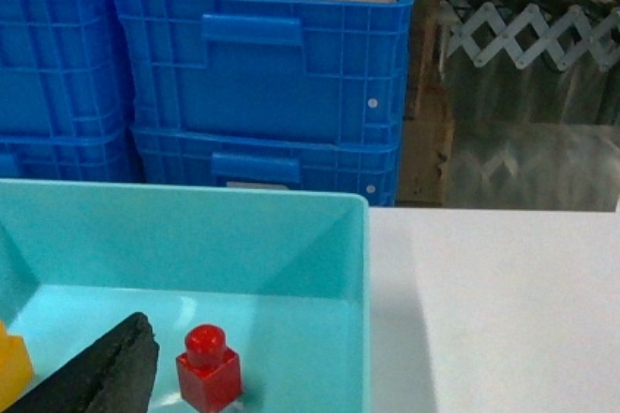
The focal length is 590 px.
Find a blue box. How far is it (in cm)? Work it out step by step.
Position in the image: (290, 69)
Edges: (134, 69), (406, 49)
Size in the image = √((406 − 134)² + (69 − 49)²) = 273 px
Real size ≈ 30.1 cm
Depth = focal length × real size / size in the image = 590 × 30.1 / 273 = 65.1 cm
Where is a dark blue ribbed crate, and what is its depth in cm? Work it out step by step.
Position in the image: (176, 157)
Edges: (142, 159), (398, 175)
Size in the image = √((398 − 142)² + (175 − 159)²) = 256 px
Real size ≈ 30.9 cm
Depth = focal length × real size / size in the image = 590 × 30.9 / 256 = 71.2 cm
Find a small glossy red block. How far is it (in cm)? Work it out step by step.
Position in the image: (208, 365)
Edges: (179, 376), (239, 366)
Size in the image = √((239 − 179)² + (376 − 366)²) = 61 px
Real size ≈ 3.8 cm
Depth = focal length × real size / size in the image = 590 × 3.8 / 61 = 36.8 cm
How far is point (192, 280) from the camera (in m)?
0.500
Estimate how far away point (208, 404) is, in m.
0.383
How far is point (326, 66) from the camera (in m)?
0.626
